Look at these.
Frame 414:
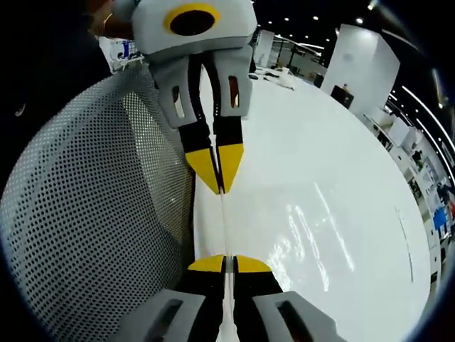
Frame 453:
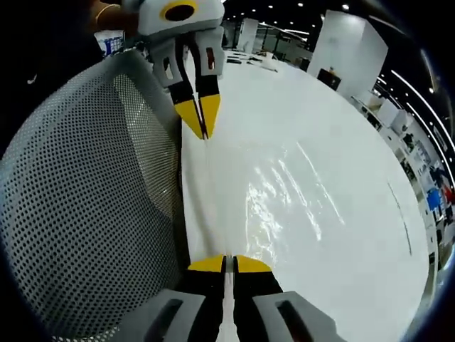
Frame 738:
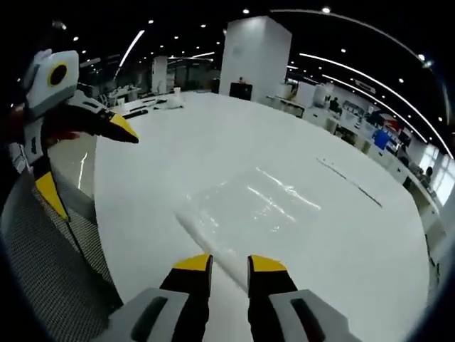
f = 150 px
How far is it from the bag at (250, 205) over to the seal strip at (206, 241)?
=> about 3.9 in
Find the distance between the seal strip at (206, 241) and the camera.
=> about 7.6 in
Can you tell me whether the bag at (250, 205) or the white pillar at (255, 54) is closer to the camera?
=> the bag
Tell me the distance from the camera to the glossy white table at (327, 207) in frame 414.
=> about 8.3 in
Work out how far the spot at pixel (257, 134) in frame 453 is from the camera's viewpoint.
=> about 9.9 in
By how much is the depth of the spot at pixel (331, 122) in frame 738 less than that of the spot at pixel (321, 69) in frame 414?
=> 40.9 in
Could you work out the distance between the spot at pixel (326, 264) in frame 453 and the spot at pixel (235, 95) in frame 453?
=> about 15.8 in
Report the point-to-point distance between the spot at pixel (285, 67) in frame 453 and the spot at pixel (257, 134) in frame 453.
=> about 48.3 in
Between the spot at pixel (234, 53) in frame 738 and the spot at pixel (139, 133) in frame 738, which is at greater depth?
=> the spot at pixel (234, 53) in frame 738
